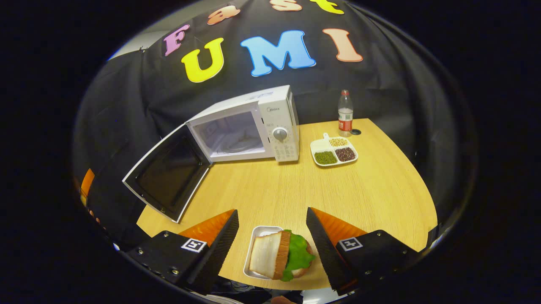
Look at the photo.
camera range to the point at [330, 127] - 643 millimeters
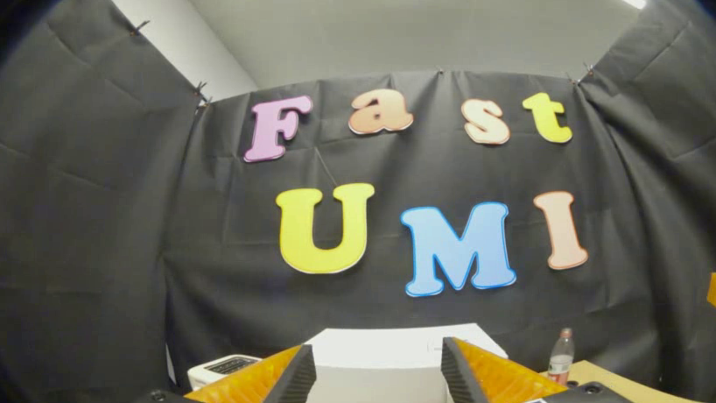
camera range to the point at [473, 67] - 2382 millimeters
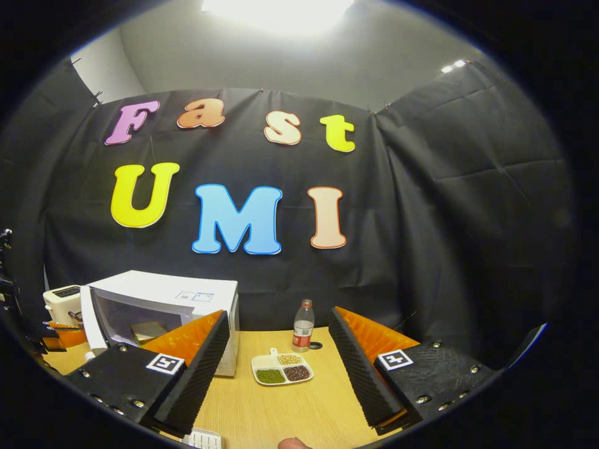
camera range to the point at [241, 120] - 819 millimeters
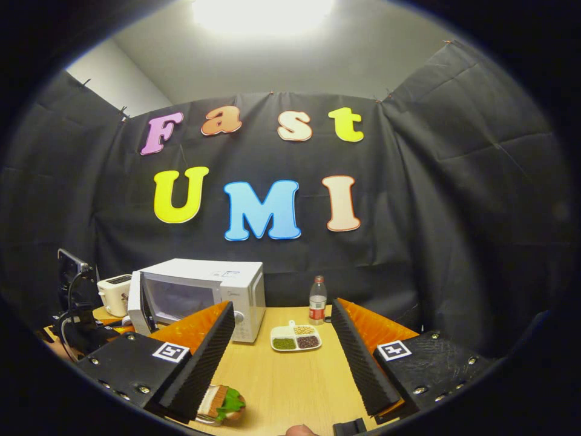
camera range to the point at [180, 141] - 900 millimeters
